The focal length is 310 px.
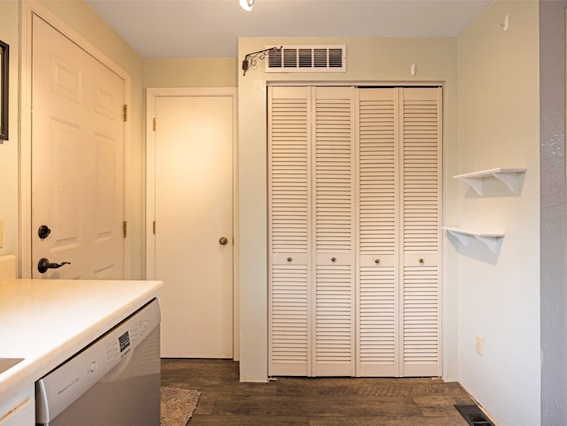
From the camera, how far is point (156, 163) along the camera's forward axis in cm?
250

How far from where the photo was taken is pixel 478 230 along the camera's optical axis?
1857 mm

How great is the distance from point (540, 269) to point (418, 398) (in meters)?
1.11

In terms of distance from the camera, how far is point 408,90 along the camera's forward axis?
7.18ft

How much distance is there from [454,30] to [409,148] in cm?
81

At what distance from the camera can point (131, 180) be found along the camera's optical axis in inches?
91.1

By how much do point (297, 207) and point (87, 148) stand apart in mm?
1340

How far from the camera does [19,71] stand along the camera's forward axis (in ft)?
4.51

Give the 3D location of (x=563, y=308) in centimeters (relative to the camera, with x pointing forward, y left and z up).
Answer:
(142, -130, -44)

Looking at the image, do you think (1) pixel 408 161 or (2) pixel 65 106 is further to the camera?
(1) pixel 408 161

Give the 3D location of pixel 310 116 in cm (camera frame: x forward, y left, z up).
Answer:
(221, -20, 68)

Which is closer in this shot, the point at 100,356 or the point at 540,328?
the point at 100,356

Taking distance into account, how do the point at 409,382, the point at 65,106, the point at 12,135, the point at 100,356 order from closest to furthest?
the point at 100,356, the point at 12,135, the point at 65,106, the point at 409,382

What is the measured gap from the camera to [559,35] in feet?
4.69

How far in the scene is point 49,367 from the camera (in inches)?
28.0

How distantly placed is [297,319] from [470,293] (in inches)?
45.4

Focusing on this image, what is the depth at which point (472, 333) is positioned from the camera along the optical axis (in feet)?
6.53

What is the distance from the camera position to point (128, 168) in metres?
2.26

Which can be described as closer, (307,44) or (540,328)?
(540,328)

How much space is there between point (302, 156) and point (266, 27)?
87cm

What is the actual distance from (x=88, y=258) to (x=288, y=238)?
1.24 metres

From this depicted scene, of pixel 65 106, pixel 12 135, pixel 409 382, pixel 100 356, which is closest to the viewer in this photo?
pixel 100 356

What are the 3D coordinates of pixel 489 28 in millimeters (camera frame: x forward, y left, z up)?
(1794, -1198, 1070)
